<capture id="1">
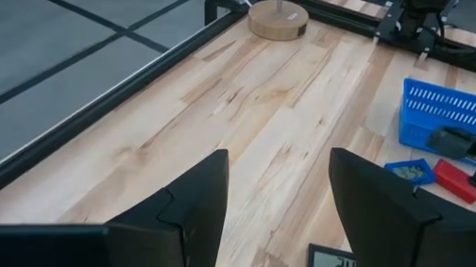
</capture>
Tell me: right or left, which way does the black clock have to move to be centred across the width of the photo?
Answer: Left
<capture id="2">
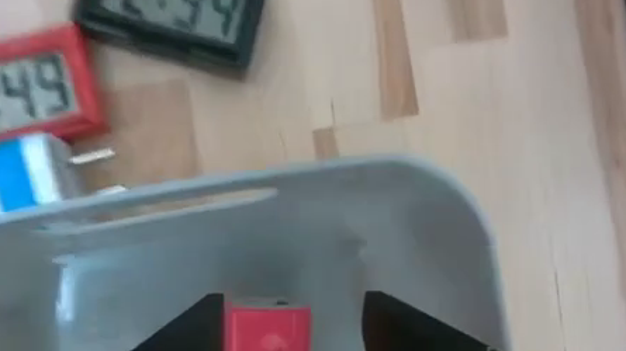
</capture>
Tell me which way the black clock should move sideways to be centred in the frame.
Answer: Right
